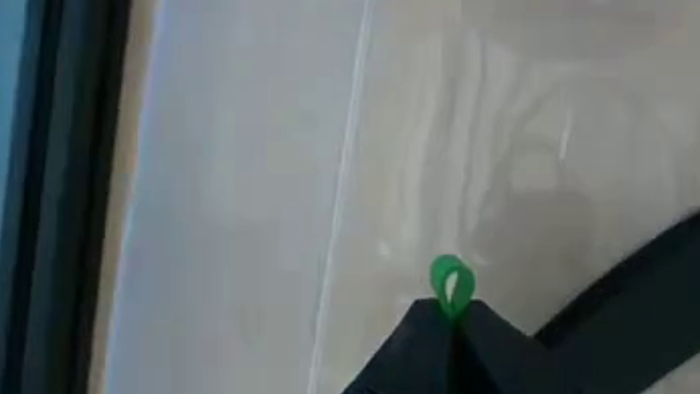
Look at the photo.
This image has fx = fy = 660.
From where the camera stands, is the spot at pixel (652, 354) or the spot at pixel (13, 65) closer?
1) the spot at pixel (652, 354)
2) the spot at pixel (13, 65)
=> 1
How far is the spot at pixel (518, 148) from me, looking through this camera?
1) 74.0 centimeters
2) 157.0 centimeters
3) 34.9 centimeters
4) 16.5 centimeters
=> 4
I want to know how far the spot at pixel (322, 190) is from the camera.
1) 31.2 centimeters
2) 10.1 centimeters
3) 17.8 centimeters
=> 3
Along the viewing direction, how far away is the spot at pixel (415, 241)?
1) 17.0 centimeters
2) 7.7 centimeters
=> 1
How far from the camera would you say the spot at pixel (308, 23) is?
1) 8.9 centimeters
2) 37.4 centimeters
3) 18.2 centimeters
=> 3
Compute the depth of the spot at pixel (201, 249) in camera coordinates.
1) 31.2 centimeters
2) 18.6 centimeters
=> 2
